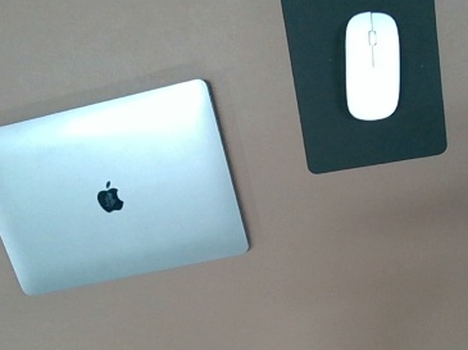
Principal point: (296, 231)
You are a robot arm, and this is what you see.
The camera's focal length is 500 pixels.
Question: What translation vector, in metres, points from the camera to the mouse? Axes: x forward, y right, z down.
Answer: 0.530, 0.083, -0.201

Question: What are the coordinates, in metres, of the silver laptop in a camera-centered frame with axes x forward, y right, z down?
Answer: 0.600, -0.228, -0.049

